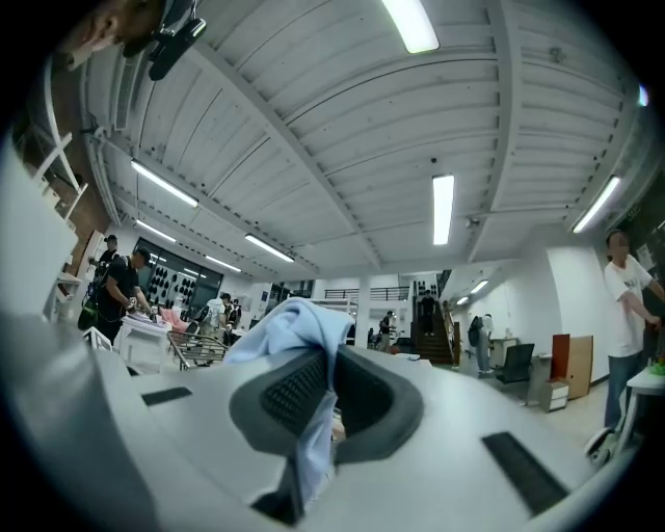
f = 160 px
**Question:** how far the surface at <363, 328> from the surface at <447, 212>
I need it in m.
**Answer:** 2.96 m

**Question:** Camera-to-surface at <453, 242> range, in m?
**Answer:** 2.66 m

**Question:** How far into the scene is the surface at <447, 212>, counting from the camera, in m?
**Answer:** 1.47 m

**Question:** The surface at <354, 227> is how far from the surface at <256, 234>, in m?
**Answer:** 2.04 m

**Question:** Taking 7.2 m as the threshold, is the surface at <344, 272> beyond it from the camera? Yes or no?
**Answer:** No

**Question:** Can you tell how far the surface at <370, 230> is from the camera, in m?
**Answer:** 2.70 m

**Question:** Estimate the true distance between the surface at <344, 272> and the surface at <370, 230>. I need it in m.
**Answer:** 1.89 m

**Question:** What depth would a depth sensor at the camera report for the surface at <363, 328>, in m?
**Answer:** 3.53 m

